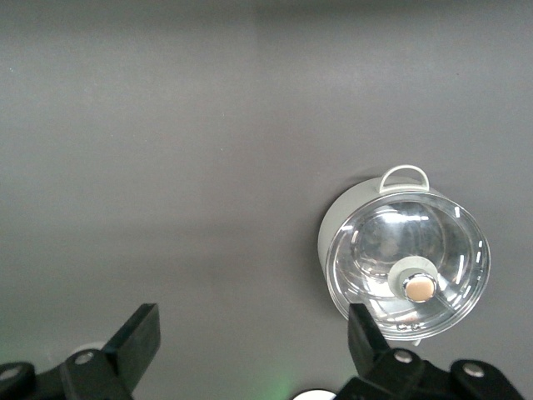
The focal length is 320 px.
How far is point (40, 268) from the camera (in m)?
0.67
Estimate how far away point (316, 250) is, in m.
0.62
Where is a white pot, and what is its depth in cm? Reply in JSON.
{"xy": [333, 225], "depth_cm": 51.1}
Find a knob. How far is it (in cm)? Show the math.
Location: (418, 287)
Edge pixels: (420, 274), (420, 302)
Apparent size = 302 - 274 = 28 px
True size: about 3.8 cm
Distance = focal length * true size / apparent size = 320 * 3.8 / 28 = 43.4 cm
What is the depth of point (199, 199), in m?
0.61
